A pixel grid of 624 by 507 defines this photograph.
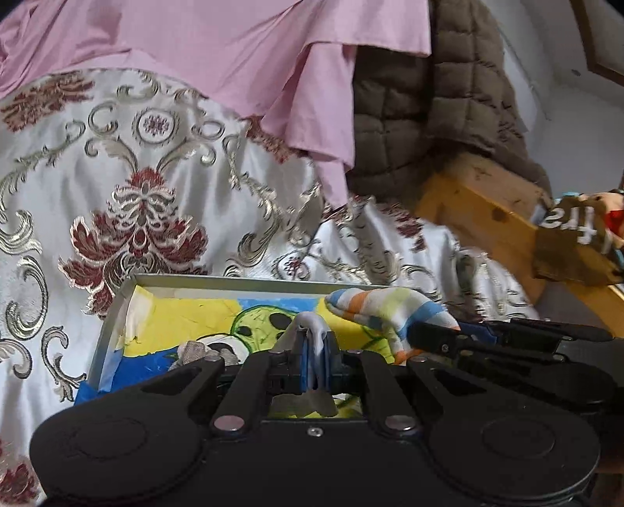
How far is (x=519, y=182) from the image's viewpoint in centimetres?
43.1

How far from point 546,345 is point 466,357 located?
71 mm

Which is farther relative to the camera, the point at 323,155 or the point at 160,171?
the point at 323,155

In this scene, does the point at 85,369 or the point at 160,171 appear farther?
the point at 160,171

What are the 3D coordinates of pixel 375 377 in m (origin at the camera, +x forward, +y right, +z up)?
(0.085, 0.019, -0.034)

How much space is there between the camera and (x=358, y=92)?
0.53 metres

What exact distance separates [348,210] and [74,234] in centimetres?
42.6

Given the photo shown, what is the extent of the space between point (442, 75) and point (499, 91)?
120 mm

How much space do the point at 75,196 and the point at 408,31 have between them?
0.63 metres

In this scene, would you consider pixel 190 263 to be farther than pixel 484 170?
No

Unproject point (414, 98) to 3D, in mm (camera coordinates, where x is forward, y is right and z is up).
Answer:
(509, 206, 358)

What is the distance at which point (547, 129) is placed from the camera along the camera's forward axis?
1849mm

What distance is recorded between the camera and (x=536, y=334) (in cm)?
14.9

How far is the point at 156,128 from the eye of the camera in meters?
0.29

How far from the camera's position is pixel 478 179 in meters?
0.48

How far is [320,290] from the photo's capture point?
33.3 centimetres

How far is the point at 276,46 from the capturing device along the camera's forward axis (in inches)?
22.82

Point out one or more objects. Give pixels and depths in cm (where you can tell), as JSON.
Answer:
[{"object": "pink sheet", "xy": [233, 58], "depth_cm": 57.0}, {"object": "pale grey cloth", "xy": [312, 323], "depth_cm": 14.6}, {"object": "beige pouch", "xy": [194, 351]}, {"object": "brown quilted blanket", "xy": [429, 129], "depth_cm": 46.4}, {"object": "grey tray", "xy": [116, 312], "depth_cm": 20.9}]
